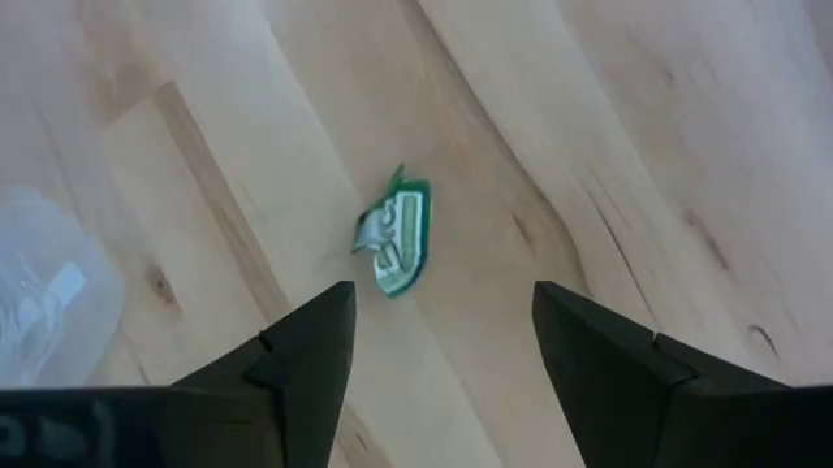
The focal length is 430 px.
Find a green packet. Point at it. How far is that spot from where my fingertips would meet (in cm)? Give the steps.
Where the fingertips would meet: at (455, 304), depth ~ 10.9 cm
Green packet: at (396, 245), depth ~ 14.1 cm
Ahead = object depth - fingertip depth = 14.1 - 10.9 = 3.2 cm
Right of the fingertips ~ -1.6 cm
Down from the fingertips ~ -1.4 cm
Straight-line distance = sqrt(ahead**2 + right**2 + down**2) = sqrt(3.2**2 + (-1.6)**2 + (-1.4)**2) = 3.8 cm
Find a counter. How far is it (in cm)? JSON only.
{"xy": [625, 155], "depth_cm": 13.4}
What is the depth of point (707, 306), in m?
0.13
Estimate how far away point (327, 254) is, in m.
0.16
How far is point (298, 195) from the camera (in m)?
0.16
